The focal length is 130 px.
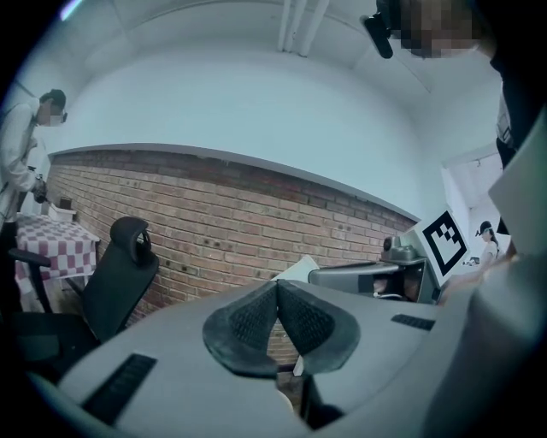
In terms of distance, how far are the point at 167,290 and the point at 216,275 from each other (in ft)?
1.139

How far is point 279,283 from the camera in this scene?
4.07 inches

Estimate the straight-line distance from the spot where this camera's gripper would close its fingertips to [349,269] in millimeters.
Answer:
78

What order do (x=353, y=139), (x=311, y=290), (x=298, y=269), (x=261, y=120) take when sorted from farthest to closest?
(x=353, y=139) > (x=261, y=120) > (x=298, y=269) > (x=311, y=290)

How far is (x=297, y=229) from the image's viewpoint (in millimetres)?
741

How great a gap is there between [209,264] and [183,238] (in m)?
0.209

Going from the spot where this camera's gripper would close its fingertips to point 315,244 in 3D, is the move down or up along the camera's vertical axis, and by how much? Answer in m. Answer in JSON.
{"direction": "down", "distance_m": 0.108}

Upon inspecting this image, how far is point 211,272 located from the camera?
0.634 meters

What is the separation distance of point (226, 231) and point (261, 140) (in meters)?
0.510

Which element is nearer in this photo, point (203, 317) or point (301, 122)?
point (203, 317)

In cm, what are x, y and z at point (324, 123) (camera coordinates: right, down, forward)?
(30.7, -59.1, 67.4)

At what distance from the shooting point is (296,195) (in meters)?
0.754

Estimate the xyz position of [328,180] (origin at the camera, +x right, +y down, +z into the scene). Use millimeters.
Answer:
(295, -209, 668)

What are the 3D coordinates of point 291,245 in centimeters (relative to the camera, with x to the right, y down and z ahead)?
(9.0, 16.2, 72.7)

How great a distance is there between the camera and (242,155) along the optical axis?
582mm

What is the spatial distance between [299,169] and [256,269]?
0.583 m

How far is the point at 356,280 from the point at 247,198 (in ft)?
2.156

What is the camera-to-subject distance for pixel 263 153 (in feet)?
1.955

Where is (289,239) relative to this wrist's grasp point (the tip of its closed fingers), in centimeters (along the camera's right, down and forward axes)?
(7.2, 7.4, 61.7)

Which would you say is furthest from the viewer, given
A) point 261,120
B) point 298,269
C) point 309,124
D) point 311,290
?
point 309,124

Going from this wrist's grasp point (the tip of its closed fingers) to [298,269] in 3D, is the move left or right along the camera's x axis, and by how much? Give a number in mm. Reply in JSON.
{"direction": "right", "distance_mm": 25}

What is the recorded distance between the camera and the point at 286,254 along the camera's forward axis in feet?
2.356

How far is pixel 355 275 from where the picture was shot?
11.6 cm

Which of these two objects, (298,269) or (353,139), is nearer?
(298,269)

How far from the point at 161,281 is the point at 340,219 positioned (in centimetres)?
118.2

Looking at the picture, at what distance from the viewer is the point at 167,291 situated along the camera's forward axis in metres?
0.571

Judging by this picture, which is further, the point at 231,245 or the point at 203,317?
the point at 231,245
